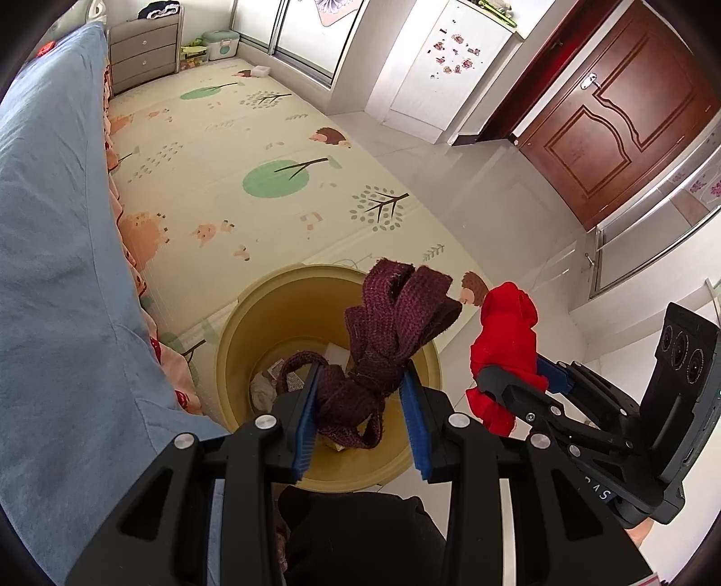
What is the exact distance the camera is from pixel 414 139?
1148 mm

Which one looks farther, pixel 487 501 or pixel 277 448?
pixel 277 448

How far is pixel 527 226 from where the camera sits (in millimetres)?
1199

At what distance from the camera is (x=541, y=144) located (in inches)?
61.18

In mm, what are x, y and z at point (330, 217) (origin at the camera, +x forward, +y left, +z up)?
(759, 88, 239)

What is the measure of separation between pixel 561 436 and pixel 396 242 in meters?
0.747

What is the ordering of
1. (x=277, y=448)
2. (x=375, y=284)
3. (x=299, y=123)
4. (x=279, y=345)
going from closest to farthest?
1. (x=277, y=448)
2. (x=375, y=284)
3. (x=279, y=345)
4. (x=299, y=123)

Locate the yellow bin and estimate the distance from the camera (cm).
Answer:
[235, 334], 30.5 cm

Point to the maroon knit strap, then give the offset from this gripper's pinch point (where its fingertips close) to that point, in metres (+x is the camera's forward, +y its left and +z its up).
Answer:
(383, 334), offset (-0.030, -0.008, 0.023)

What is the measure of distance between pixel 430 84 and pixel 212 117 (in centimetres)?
90.2

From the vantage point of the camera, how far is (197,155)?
69.2cm

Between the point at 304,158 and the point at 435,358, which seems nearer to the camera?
the point at 435,358

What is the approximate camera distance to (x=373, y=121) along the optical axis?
1104mm

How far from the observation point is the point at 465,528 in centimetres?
3.9

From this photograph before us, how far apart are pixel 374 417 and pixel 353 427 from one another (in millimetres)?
10

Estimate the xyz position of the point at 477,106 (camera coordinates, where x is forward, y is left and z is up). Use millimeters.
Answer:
(1012, -559, 948)

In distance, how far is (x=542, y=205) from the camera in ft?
4.665

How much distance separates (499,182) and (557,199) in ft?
2.697

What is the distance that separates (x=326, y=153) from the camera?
0.876 m
